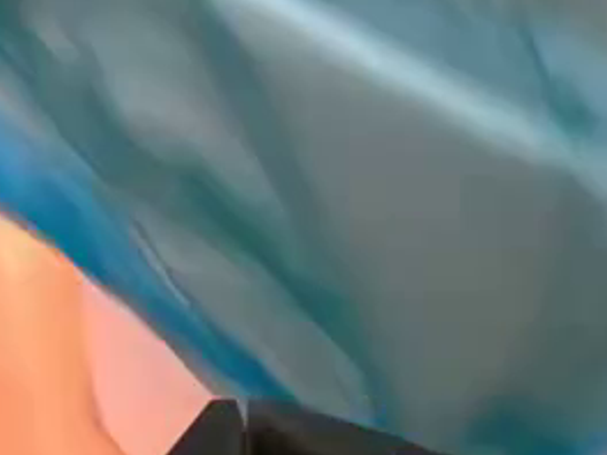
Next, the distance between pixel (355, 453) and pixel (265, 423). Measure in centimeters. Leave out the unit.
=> 1.8
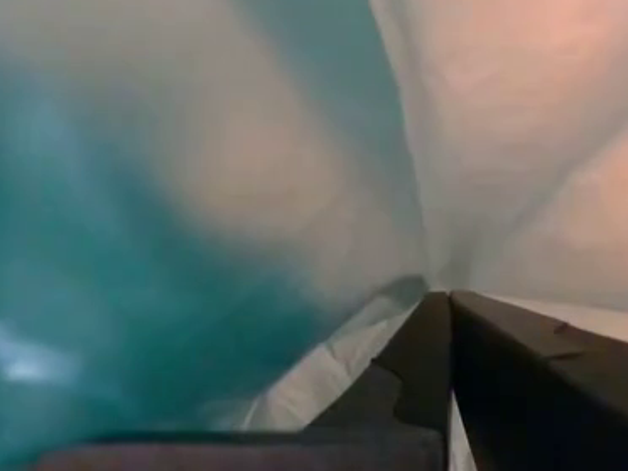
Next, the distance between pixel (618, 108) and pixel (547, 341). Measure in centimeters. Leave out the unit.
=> 14.6
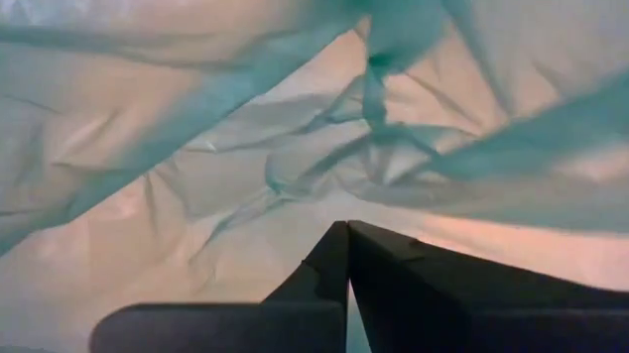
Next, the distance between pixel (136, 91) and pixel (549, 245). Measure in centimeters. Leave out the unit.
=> 34.2
